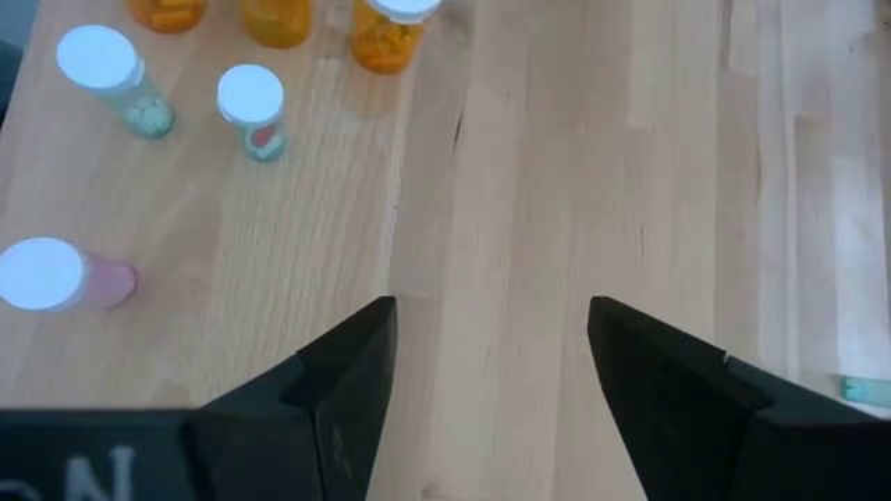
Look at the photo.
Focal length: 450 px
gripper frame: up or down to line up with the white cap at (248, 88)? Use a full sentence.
To aim directly at the white cap at (248, 88), the end effector must shift, in its own frame, up.

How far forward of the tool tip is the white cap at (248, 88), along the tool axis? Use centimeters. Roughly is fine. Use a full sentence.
Along the gripper's pointing direction, the white cap at (248, 88) lies ahead of the fingertips by 11 cm.

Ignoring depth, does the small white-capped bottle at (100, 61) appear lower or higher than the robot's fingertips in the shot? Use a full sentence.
The small white-capped bottle at (100, 61) is higher in the shot.

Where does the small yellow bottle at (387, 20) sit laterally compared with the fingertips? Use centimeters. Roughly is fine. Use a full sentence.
The side offset from the fingertips to the small yellow bottle at (387, 20) works out to 4 cm left.

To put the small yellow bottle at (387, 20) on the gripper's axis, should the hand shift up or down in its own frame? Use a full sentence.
In the gripper's own frame, the vertical direction toward the small yellow bottle at (387, 20) is up.

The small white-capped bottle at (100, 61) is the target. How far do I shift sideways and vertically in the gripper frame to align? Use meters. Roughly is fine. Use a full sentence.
Aligning the claw with the small white-capped bottle at (100, 61) in the gripper frame takes 0.15 m left and 0.06 m up.

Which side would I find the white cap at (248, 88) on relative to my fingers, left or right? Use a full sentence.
Compared with the jaws, the white cap at (248, 88) is off to the left.

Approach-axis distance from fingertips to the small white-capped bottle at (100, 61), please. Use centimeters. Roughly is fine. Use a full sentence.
Along the gripper's pointing direction, the small white-capped bottle at (100, 61) lies ahead of the fingertips by 10 cm.

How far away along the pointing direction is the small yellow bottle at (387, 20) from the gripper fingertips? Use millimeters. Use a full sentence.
The remaining forward travel before the fingers are even with the small yellow bottle at (387, 20) is 155 mm.

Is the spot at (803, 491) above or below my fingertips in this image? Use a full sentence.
In the image, the spot at (803, 491) is below the fingertips.

